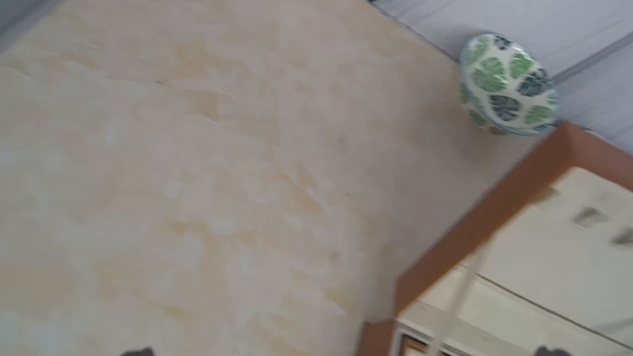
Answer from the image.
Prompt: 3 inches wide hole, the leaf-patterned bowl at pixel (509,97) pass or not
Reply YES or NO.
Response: NO.

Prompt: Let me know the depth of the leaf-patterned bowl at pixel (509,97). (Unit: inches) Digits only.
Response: 18.9

